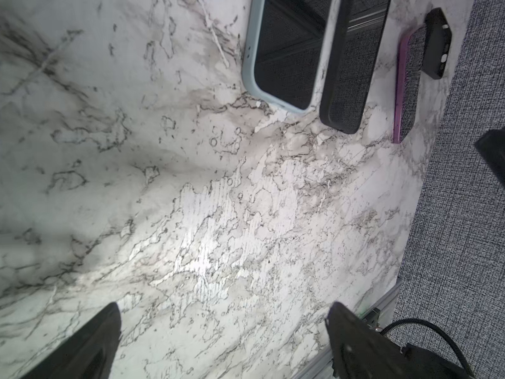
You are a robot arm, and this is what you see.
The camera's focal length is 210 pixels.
If the gripper visits the marble and then comes home, is the homeward part of the trip rightward as seen from the wrist camera?
A) yes B) no
A) yes
If a scanner read this picture from top to bottom, which of the marble or the phone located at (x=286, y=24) would get scanned first?
A) the phone B) the marble
A) the phone
If you cut the photo in half but wanted to keep the marble, which half would you keep, left or right?
A) left B) right
A) left
Measuring the phone's sideways offset from the gripper along the camera's left-to-right axis, is it positive or negative?
A) positive B) negative
A) positive
